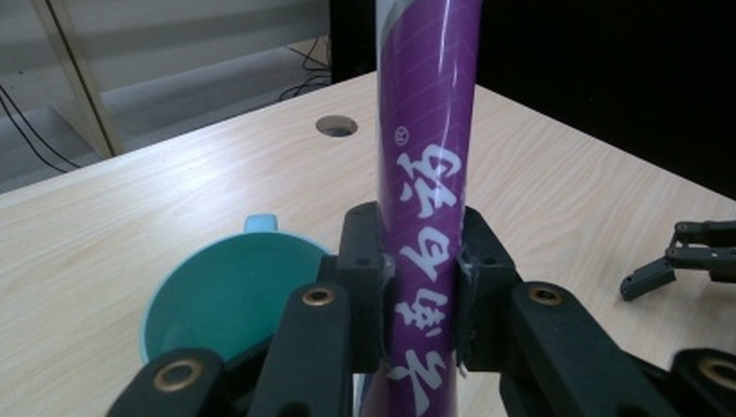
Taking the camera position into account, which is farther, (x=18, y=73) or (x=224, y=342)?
(x=18, y=73)

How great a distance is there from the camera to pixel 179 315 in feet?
0.568

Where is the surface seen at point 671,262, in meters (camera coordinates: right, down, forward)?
(0.228, 0.041, 0.289)

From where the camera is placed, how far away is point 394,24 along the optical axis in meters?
0.077

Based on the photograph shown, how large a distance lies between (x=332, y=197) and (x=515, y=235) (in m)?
0.170

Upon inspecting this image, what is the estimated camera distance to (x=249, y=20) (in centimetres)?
146.6

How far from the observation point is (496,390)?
245 mm

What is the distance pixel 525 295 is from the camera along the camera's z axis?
74mm

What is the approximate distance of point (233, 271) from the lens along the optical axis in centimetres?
19.6

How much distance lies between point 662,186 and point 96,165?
0.595 metres

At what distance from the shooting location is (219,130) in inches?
16.93

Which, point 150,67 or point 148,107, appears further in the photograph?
point 148,107

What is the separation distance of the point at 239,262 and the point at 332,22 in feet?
4.217

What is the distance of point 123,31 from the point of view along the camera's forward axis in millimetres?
1174

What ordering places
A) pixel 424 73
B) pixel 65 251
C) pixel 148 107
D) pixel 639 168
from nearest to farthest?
1. pixel 424 73
2. pixel 65 251
3. pixel 639 168
4. pixel 148 107

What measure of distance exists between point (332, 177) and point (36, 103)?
1199 mm

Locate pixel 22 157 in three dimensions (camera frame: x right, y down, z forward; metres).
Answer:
(-1.144, -0.167, 1.288)

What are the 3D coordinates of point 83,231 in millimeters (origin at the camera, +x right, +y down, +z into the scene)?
(-225, 19, 307)

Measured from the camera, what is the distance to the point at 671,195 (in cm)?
42.7

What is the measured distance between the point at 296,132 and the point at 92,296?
254 mm

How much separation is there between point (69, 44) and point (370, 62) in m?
0.865

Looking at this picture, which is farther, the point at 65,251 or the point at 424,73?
the point at 65,251

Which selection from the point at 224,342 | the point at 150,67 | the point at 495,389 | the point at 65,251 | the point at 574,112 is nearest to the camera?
the point at 224,342
